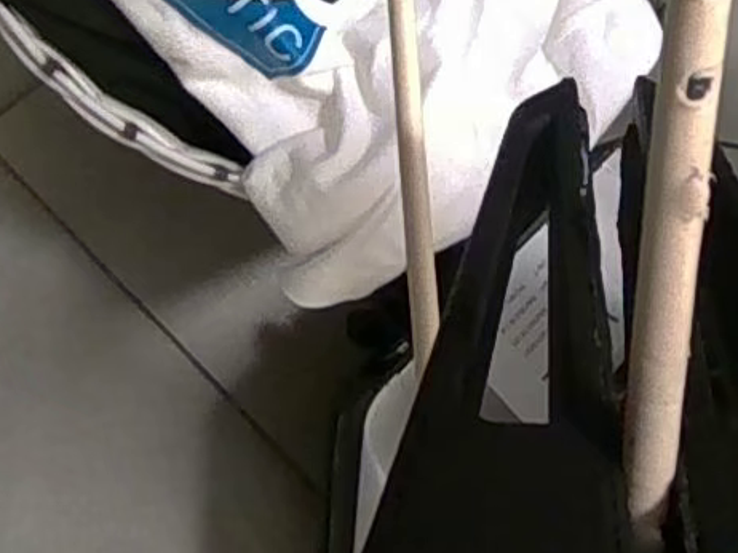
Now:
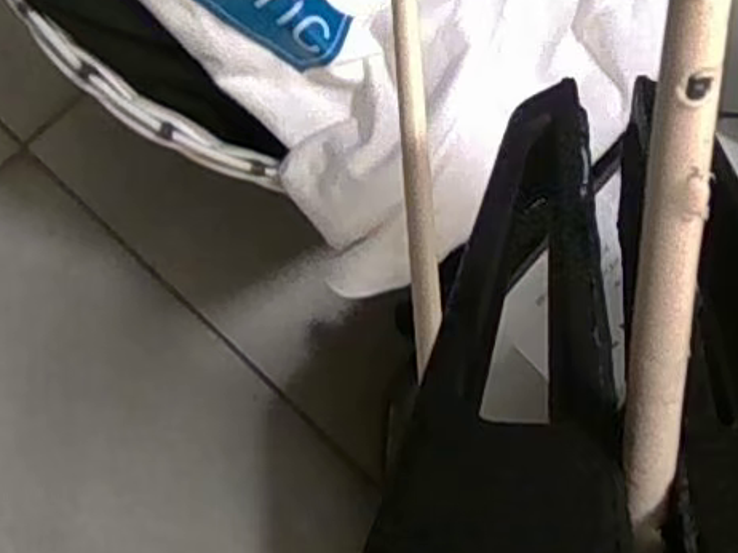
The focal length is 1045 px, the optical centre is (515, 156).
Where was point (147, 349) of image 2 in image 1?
[92, 344]
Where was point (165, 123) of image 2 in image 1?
[129, 123]
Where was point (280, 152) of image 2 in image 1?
[244, 158]
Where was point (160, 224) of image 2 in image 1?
[112, 218]
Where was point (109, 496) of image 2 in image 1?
[45, 492]
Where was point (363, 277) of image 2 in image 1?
[321, 287]
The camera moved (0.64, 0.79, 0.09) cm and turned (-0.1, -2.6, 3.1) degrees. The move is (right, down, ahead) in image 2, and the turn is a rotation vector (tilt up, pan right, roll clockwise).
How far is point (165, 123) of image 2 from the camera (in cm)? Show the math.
Same point in image 1: (129, 123)
Lens distortion: small
With the camera's turn undone = (129, 123) rotated by (0.1, 2.6, -3.1) degrees = (181, 141)
Disparity in y = 141 - 123 = 18 px
Pixels from centre = 141 - 156 = -15 px
Depth = (focal length * move down - pixels from centre * move ahead) / disparity = (1045 * 0.79 - (-15) * 0.09) / 18 = (825.55 - (-1.35)) / 18 = 826.9 / 18 = 45.9 cm
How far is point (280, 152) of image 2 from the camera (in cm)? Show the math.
Same point in image 1: (244, 158)
Lens distortion: small
With the camera's turn undone = (244, 158) rotated by (0.1, 2.6, -3.1) degrees = (294, 169)
Disparity in y = 169 - 152 = 17 px
Pixels from centre = 169 - 156 = 13 px
Depth = (focal length * move down - pixels from centre * move ahead) / disparity = (1045 * 0.79 - 13 * 0.09) / 17 = (825.55 - 1.17) / 17 = 824.38 / 17 = 48.5 cm
